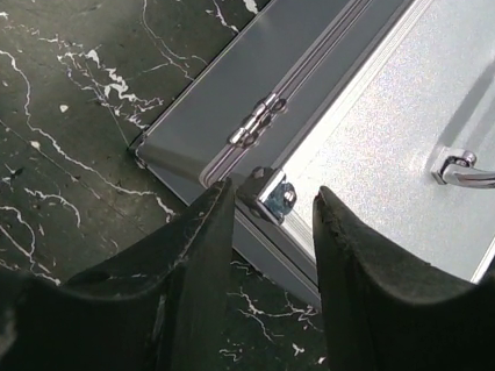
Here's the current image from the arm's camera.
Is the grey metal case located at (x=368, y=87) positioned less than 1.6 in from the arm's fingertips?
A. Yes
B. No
B.
